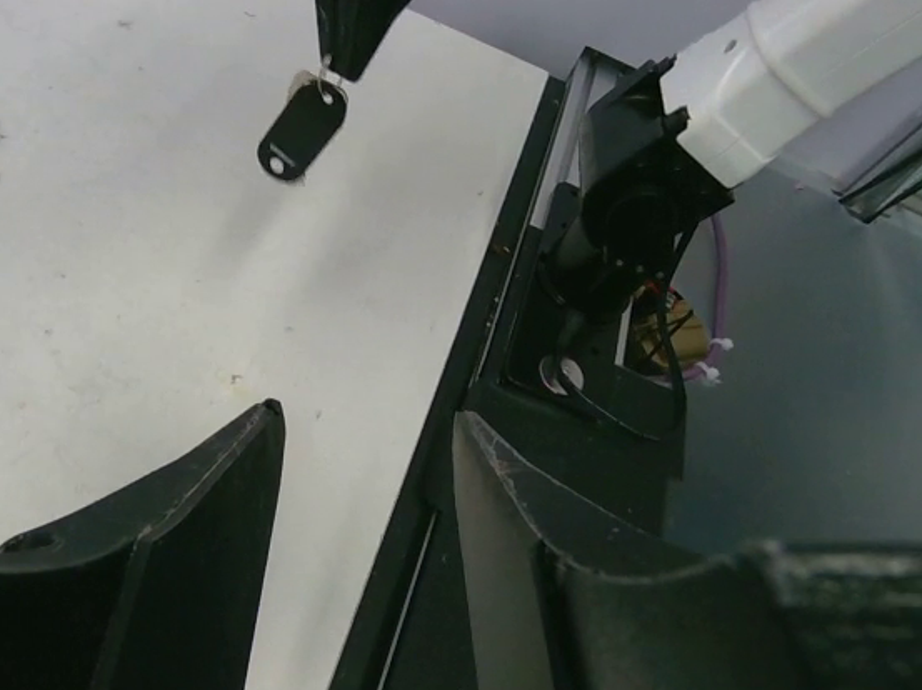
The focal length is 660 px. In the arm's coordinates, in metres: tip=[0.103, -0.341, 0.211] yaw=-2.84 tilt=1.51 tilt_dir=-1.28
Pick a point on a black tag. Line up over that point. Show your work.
Black tag: pixel (310, 119)
Spot straight below the gripper: (268, 617)
Gap right in the picture ~ -0.019 m (measured in the arm's xy plane; from this camera angle, the point appears right of the landing spot)
Gap up in the picture ~ 0.150 m
Picture right, in the arm's axes = (cos(yaw), sin(yaw)) = (cos(-2.84), sin(-2.84)) = (-0.955, -0.297)
Picture up, in the arm's axes = (-sin(yaw), cos(yaw)) = (0.297, -0.955)
Move = gap right * picture right + gap up * picture up = -0.019 * (-0.955, -0.297) + 0.150 * (0.297, -0.955) = (0.063, -0.138) m
New position = tip + move = (0.103, -0.341) + (0.063, -0.138) = (0.166, -0.479) m
Length of the move = sqrt(0.063**2 + (-0.138)**2) = 0.152 m
Already lined up (within 0.02 m)? 0.152 >= 0.02, so no
